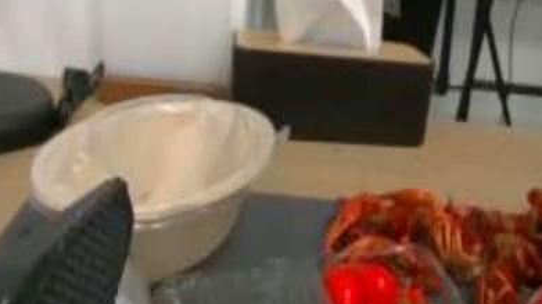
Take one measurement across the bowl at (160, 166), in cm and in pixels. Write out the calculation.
Real size ≈ 13.1 cm
Endpoints: (89, 118), (236, 218)
Size in pixels = √((236 - 89)² + (218 - 118)²) = 178 px
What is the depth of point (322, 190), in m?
0.670
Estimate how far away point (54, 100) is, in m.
0.775
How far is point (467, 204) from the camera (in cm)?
69.1
